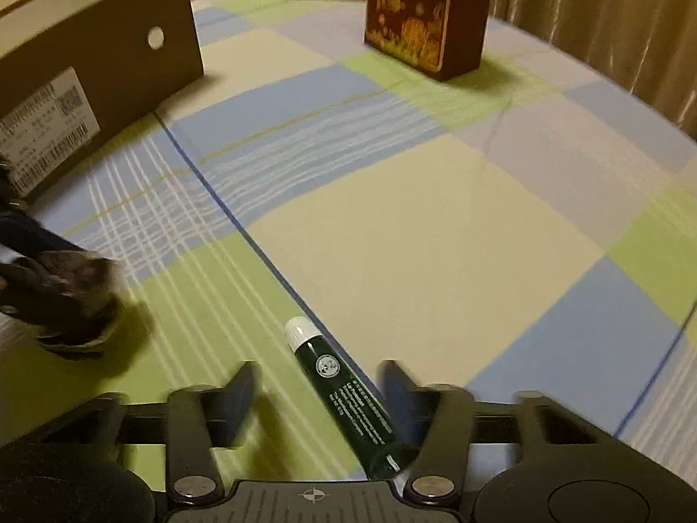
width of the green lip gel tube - 1.8 cm
